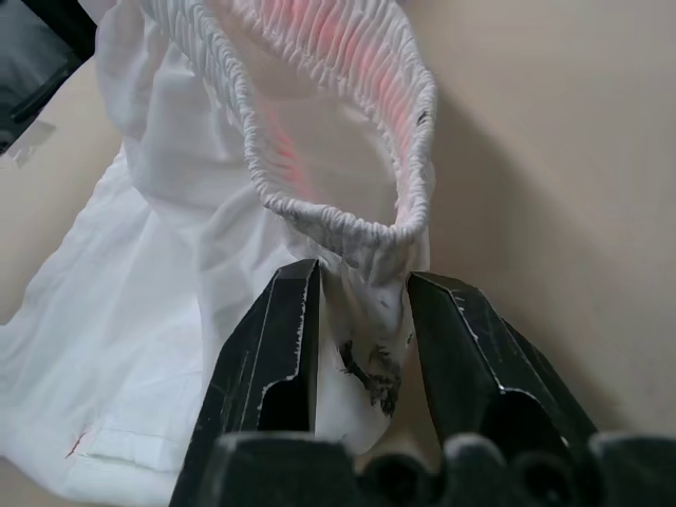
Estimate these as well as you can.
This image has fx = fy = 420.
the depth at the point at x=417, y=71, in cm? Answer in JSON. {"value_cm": 9.6}
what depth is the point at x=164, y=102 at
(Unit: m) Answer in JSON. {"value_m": 0.150}
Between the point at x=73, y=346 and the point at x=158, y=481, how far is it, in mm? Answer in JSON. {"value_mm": 103}
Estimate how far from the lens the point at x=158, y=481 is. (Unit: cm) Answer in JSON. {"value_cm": 12.8}
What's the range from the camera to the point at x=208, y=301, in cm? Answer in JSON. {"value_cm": 12.5}
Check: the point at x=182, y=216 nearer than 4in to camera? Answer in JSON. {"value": false}
